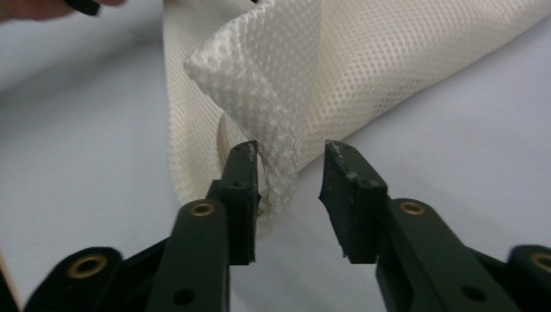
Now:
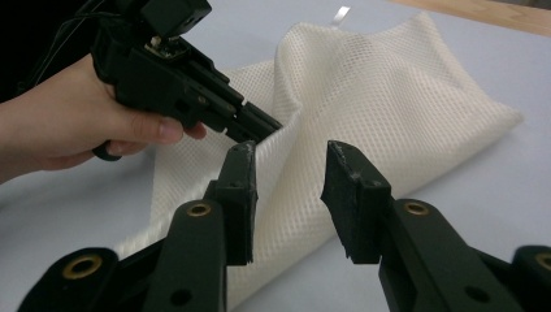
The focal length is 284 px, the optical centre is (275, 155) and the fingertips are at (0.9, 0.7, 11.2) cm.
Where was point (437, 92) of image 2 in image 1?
out of view
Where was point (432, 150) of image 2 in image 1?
[487, 17]
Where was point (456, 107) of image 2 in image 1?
out of view
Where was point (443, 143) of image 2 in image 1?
[500, 9]
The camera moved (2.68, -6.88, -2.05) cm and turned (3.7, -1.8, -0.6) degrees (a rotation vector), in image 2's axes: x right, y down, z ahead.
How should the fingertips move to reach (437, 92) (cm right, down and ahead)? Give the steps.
Match in image 1: out of view, so can't triangulate
Estimated depth ~ 24.0 cm
Right of the camera ~ 13.9 cm
Down from the camera ~ -5.4 cm
From the fingertips = (right, down, depth) - fingertips = (13.9, -5.4, 24.0) - (0.9, 0.7, 11.2) = (13.0, -6.1, 12.8) cm
Is that point where the fingertips would close? no
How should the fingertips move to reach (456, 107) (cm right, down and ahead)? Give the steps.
Match in image 1: out of view, so can't triangulate
Estimated depth ~ 22.9 cm
Right of the camera ~ 14.8 cm
Down from the camera ~ -4.0 cm
From the fingertips = (right, down, depth) - fingertips = (14.8, -4.0, 22.9) - (0.9, 0.7, 11.2) = (13.9, -4.7, 11.7) cm
Is that point where the fingertips would close? no
